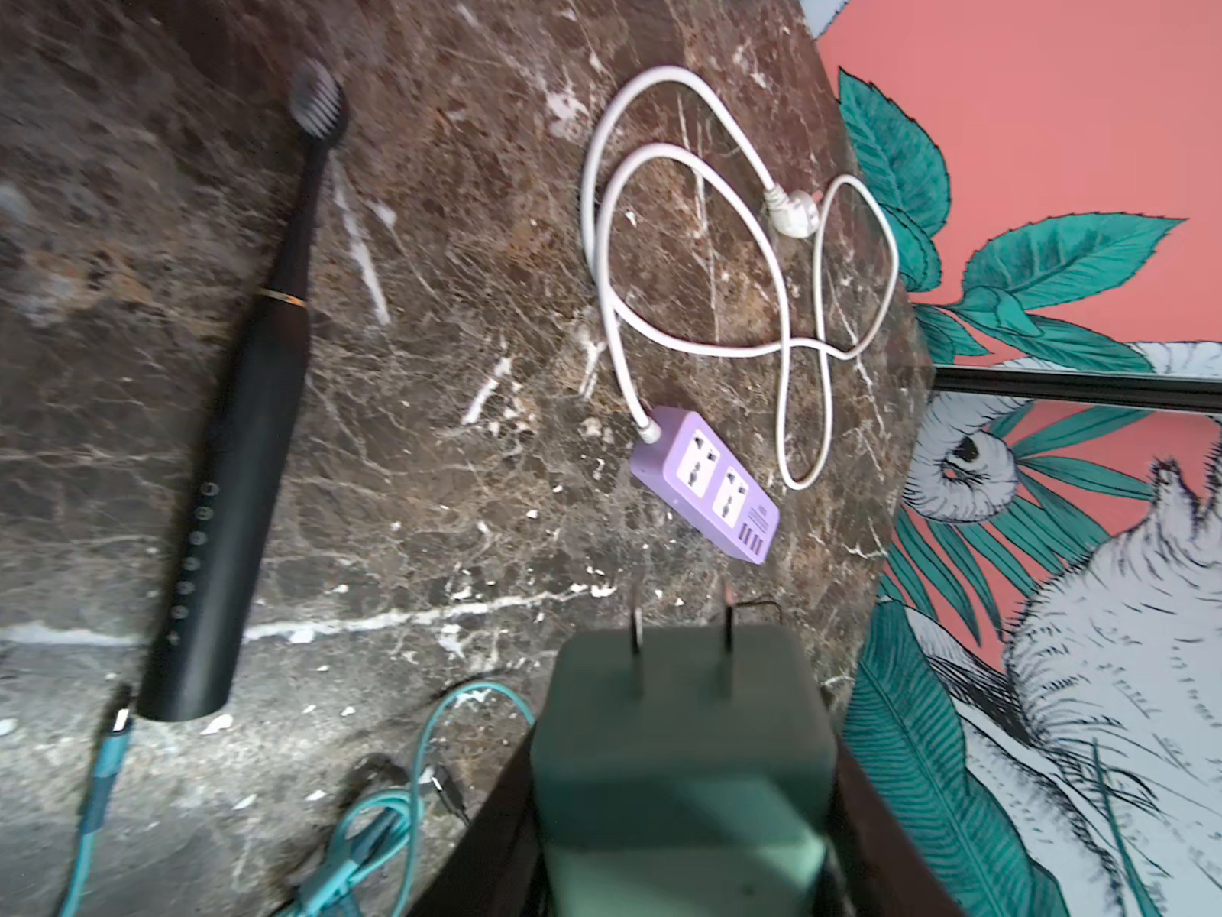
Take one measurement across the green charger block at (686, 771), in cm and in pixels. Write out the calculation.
Physical size: about 3.9 cm
Edges: (532, 771), (834, 771)
Size in the image = 834 - 532 = 302 px
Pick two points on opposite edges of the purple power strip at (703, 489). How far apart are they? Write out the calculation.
Physical size: about 5.6 cm
Edges: (681, 515), (733, 455)
Size in the image = sqrt((733 - 681)^2 + (515 - 455)^2) = 79 px
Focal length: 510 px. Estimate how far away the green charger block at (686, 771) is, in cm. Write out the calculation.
Distance = focal length * physical size / size in the image = 510 * 3.9 / 302 = 6.6 cm
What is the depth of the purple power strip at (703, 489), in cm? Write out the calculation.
Distance = focal length * physical size / size in the image = 510 * 5.6 / 79 = 36.2 cm
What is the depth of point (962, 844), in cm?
66.8
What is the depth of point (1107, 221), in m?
0.55
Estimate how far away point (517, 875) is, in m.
0.07
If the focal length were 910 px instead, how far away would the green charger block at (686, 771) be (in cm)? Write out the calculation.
Distance = focal length * physical size / size in the image = 910 * 3.9 / 302 = 11.8 cm
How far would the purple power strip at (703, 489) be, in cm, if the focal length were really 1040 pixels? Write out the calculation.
Distance = focal length * physical size / size in the image = 1040 * 5.6 / 79 = 73.7 cm
